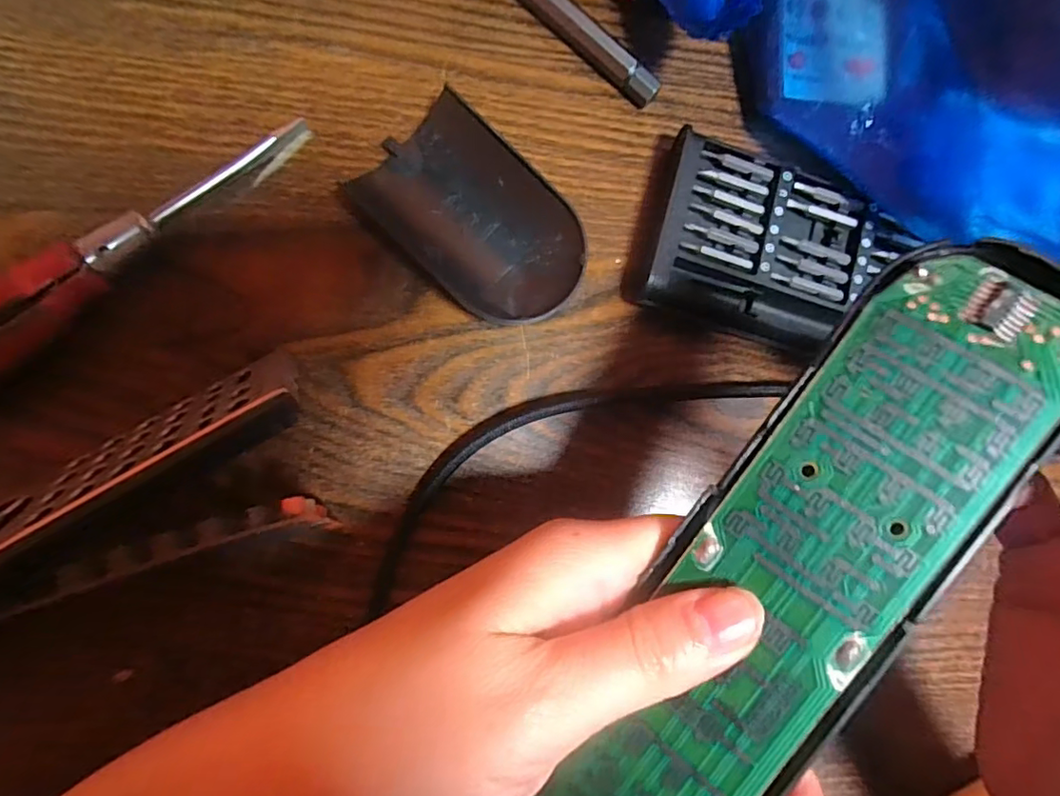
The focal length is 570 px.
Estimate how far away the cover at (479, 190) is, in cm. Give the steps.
Endpoints: (388, 138), (561, 306)
Actual span ≈ 8.2 cm
Span in the image = √((561 − 388)² + (306 − 138)²) = 241 px
Distance = focal length × actual span / span in the image = 570 × 8.2 / 241 = 19.4 cm
